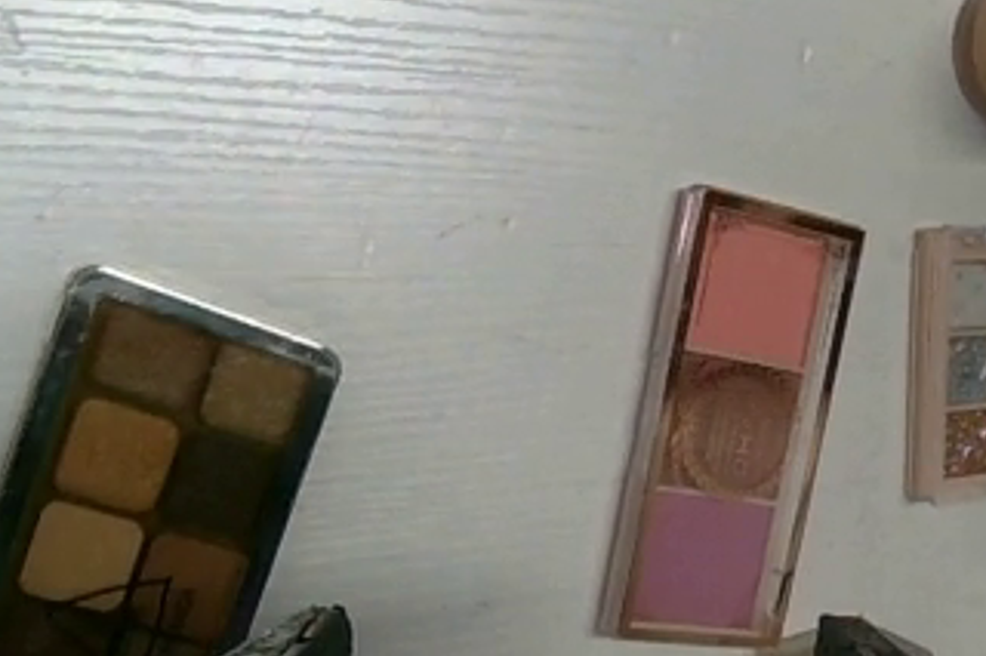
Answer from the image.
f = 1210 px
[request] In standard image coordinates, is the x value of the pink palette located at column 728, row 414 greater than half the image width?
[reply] yes
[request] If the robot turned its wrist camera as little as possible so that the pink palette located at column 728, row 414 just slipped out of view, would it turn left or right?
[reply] left
